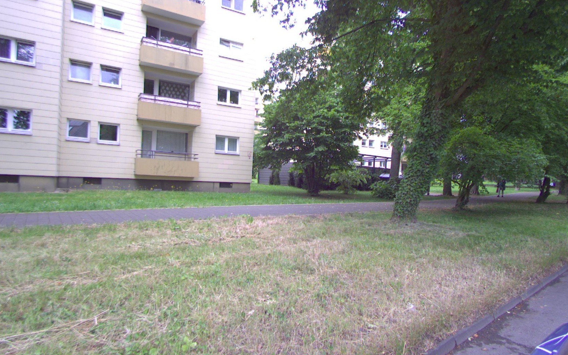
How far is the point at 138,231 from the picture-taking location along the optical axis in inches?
242

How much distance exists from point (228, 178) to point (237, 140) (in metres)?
2.21

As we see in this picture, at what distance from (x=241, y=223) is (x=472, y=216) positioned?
781 cm

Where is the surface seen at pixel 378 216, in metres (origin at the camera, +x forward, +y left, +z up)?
(10.61, -2.89, -1.14)

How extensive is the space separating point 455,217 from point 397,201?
10.1ft

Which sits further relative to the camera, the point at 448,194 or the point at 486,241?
the point at 448,194

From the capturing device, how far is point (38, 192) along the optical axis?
12695 mm

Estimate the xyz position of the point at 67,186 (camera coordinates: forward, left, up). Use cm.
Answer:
(1536, 992, -40)

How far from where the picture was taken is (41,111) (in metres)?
13.5

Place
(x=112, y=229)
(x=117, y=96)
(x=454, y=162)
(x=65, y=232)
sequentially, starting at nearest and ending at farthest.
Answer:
1. (x=65, y=232)
2. (x=112, y=229)
3. (x=454, y=162)
4. (x=117, y=96)

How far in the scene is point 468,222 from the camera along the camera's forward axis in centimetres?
951

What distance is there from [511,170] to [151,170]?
14534 mm

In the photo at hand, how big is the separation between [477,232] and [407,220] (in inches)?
59.7

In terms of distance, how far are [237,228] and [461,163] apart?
7.71 m

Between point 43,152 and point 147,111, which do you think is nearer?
point 43,152

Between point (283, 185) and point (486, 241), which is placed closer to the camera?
point (486, 241)

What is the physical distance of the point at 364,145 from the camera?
1803 inches

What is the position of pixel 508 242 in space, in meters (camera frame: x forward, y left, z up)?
(7.02, -4.52, -1.25)

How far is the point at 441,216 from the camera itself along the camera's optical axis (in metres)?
11.0

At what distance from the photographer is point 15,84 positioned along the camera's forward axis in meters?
13.1

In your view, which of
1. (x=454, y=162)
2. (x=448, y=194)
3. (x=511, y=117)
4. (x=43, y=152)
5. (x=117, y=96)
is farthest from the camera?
(x=448, y=194)

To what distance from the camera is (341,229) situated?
7.51 meters

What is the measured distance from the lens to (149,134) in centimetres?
1811
